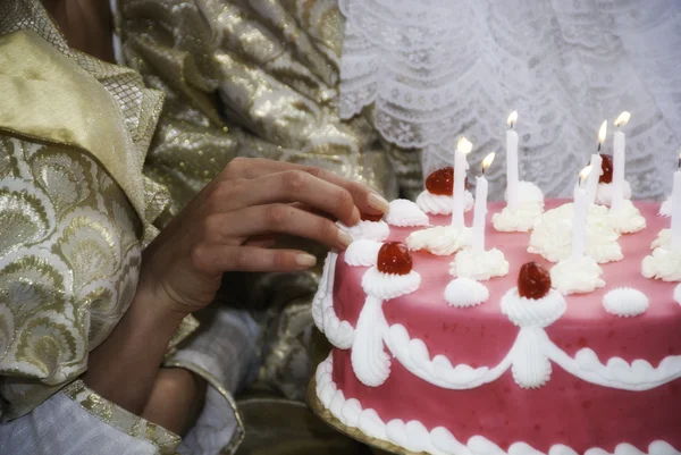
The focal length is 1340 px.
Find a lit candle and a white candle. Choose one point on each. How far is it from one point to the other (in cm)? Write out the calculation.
Lit candle: at (481, 207), depth: about 82.0 cm
White candle: at (512, 162), depth: about 90.7 cm
Difference across the image: about 4.3 cm
Depth difference = 90.7 - 82.0 = 8.7 cm
Distance = sqrt(difference across the image^2 + depth difference^2) = sqrt(4.3^2 + 8.7^2) = 9.7 cm
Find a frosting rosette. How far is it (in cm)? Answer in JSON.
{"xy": [561, 235], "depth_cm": 83.8}
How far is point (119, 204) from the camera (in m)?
0.92
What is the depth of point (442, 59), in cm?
106.2
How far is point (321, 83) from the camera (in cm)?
112.0
